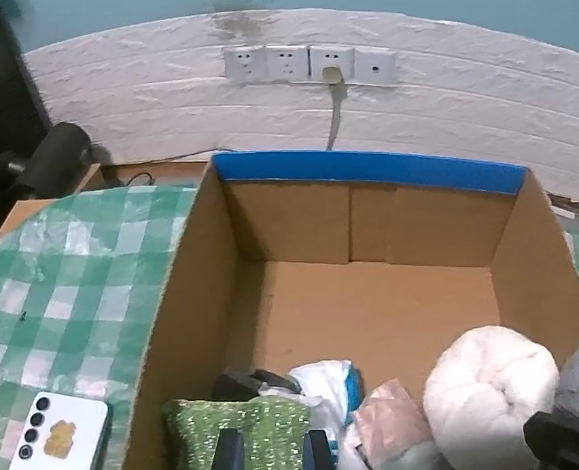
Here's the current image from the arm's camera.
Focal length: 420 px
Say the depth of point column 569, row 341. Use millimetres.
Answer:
about 192 millimetres
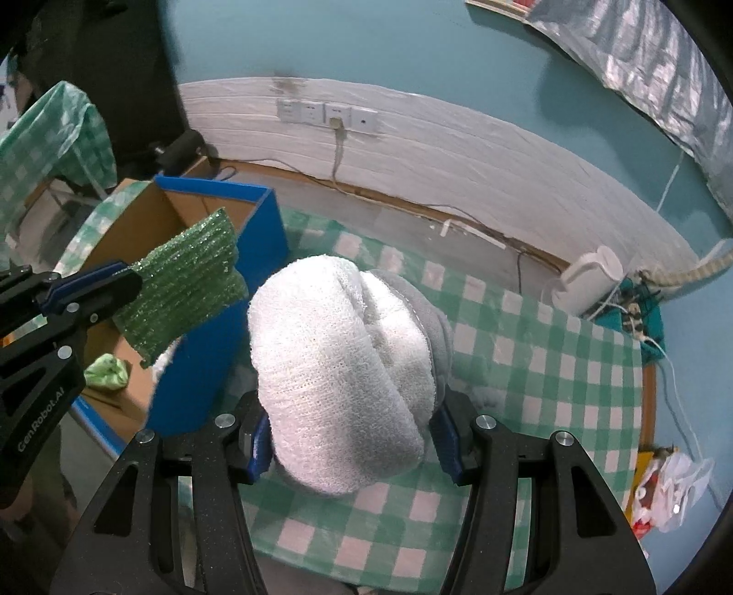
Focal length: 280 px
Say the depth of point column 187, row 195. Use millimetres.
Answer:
about 330 millimetres
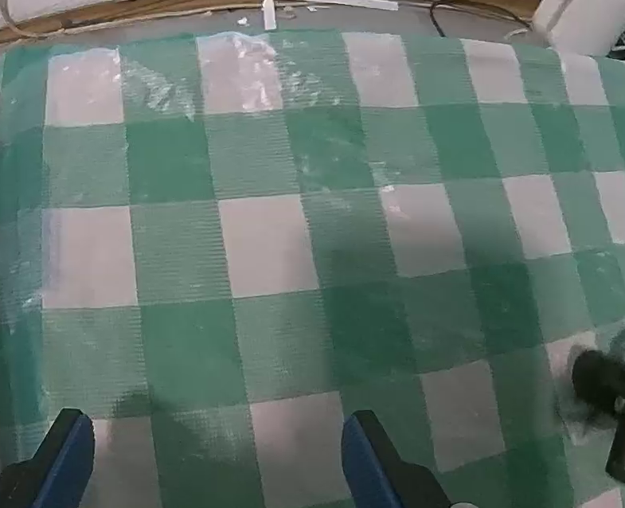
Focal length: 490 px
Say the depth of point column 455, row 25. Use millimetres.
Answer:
about 763 millimetres
